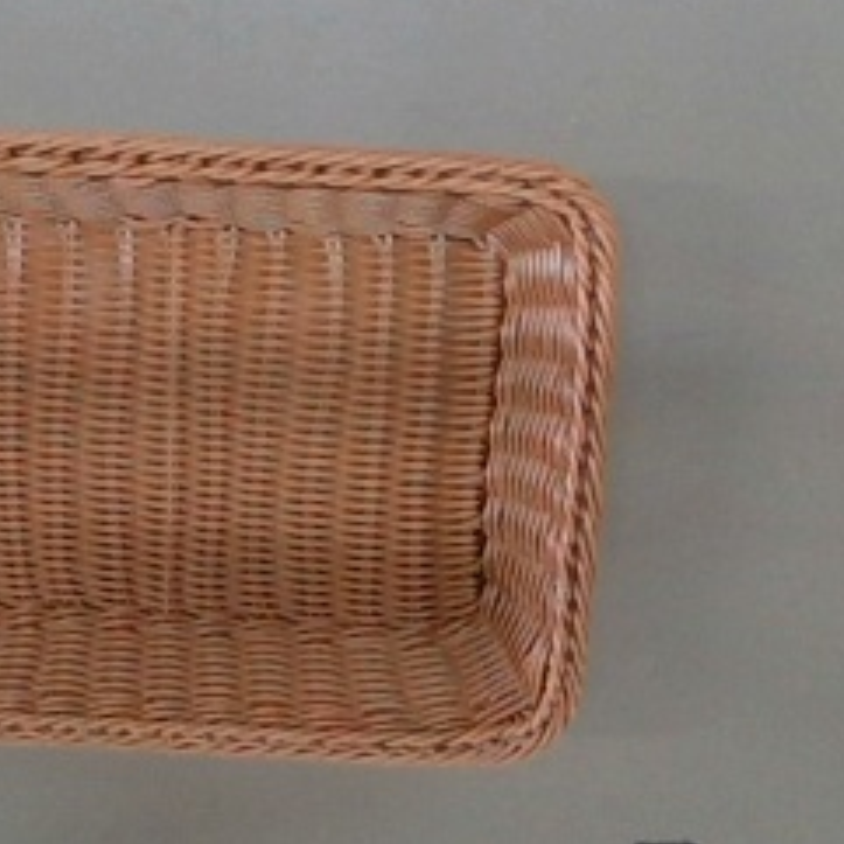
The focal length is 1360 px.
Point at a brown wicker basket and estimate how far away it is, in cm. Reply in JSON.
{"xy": [148, 443], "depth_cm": 58.3}
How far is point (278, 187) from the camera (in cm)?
51.1
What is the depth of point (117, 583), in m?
0.597
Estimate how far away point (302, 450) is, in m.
0.584
